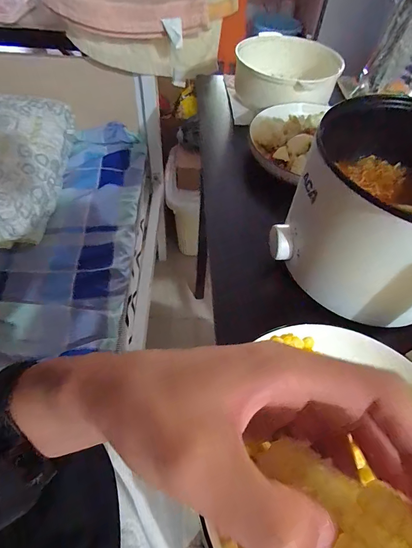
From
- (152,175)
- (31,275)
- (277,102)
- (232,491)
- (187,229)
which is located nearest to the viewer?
(232,491)

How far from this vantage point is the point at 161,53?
62.8 cm

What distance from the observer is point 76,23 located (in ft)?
1.76

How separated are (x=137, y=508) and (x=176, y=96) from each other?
1401 mm

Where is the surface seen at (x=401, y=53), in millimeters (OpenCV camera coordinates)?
(302, -343, 467)

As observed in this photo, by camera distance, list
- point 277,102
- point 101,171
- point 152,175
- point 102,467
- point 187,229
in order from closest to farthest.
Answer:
point 102,467 < point 277,102 < point 101,171 < point 152,175 < point 187,229

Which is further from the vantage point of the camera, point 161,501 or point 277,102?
point 277,102

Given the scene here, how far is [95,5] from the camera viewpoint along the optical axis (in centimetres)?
51.3

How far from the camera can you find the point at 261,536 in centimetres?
9.1

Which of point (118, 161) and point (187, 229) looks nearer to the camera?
point (118, 161)

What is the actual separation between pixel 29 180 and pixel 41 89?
1.055 ft

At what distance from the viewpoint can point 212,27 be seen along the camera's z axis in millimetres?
610

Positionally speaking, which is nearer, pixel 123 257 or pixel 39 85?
pixel 123 257

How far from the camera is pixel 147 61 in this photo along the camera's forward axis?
647 millimetres

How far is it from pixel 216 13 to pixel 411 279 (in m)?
0.65

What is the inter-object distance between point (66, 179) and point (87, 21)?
328 millimetres

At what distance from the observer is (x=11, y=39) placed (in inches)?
25.76

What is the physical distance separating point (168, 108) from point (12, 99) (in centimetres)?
83.1

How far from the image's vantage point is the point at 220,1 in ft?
1.86

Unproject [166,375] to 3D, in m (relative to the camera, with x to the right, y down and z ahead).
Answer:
(-0.017, 0.043, 0.132)

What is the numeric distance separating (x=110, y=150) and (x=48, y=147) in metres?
0.16

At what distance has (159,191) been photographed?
0.93 m

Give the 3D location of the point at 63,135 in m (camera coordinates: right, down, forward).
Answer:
(-0.332, -0.323, 0.709)
